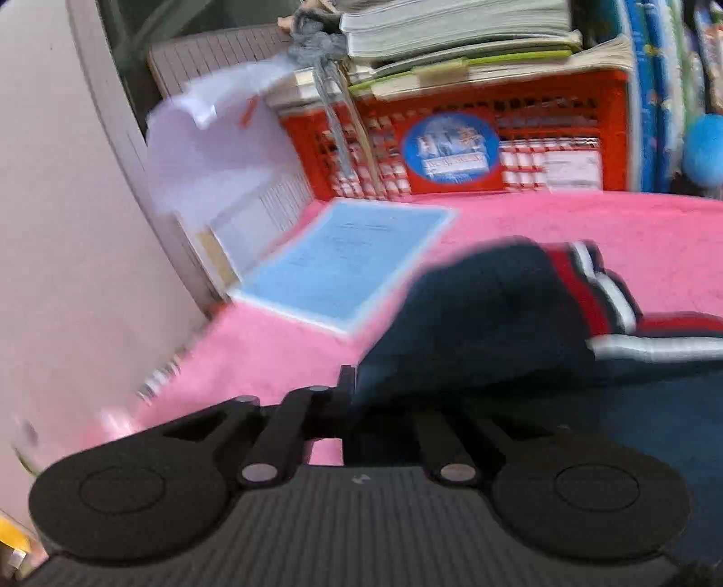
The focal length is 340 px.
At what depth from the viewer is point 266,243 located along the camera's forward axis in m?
0.358

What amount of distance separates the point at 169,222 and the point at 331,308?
0.165 m

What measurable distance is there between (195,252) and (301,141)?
18.0 centimetres

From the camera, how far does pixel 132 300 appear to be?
0.771 feet

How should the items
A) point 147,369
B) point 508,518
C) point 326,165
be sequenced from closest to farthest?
point 508,518, point 147,369, point 326,165

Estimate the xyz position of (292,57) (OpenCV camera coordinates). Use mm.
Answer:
(-76, -265, 305)

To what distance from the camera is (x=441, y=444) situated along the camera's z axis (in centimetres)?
7.0

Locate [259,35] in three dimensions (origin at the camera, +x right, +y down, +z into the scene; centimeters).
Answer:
(-12.3, -31.7, 31.1)

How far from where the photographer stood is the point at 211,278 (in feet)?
1.005

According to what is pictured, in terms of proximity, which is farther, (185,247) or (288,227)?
(288,227)

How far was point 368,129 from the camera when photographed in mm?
321

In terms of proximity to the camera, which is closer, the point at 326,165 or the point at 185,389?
the point at 185,389

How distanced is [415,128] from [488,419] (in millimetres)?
299

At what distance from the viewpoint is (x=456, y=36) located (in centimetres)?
20.1

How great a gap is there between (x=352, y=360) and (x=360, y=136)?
236mm

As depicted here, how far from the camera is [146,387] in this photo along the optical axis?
230 mm

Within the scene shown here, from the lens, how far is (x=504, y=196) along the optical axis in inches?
12.03

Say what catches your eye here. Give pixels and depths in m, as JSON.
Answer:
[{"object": "flat light-blue booklet", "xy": [348, 262], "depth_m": 0.299}, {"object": "red lattice crate", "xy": [451, 145], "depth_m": 0.301}]
